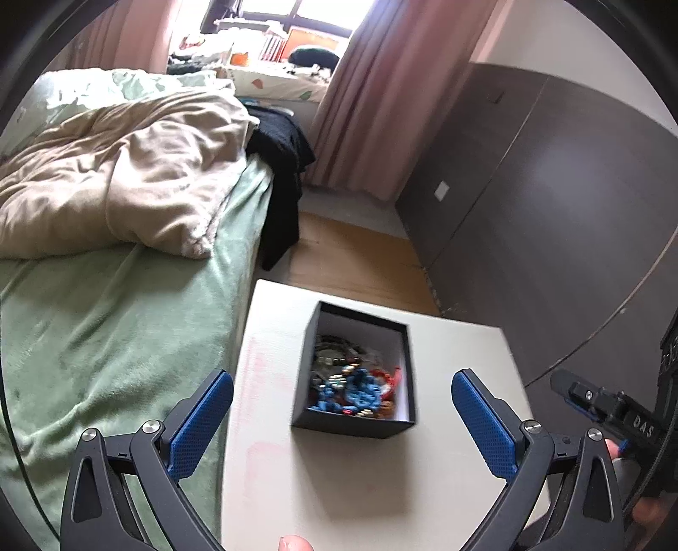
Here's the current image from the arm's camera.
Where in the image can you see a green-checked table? I can't spot any green-checked table.
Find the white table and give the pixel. (321,479)
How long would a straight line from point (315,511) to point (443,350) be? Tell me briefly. The vector from point (315,511) to point (443,350) has a length of 27.6 centimeters.
